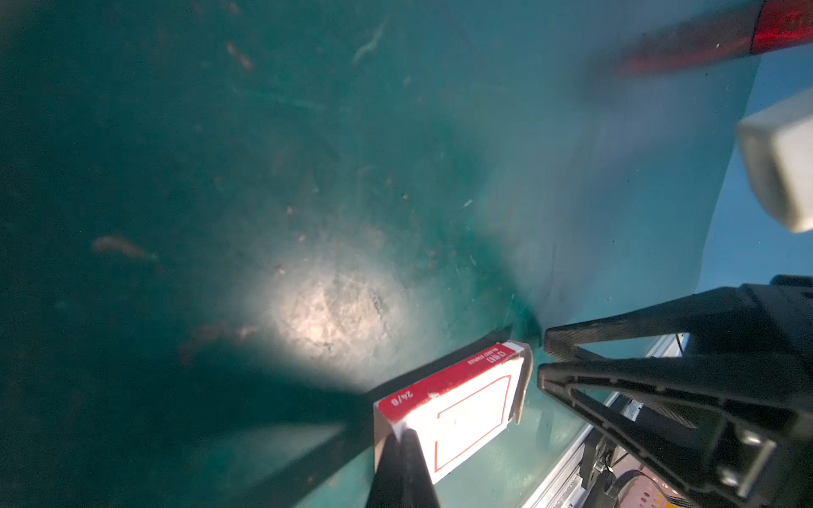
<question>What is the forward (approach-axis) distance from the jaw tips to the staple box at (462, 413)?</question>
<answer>14 mm</answer>
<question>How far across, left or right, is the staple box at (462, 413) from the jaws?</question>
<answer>24 mm right</answer>
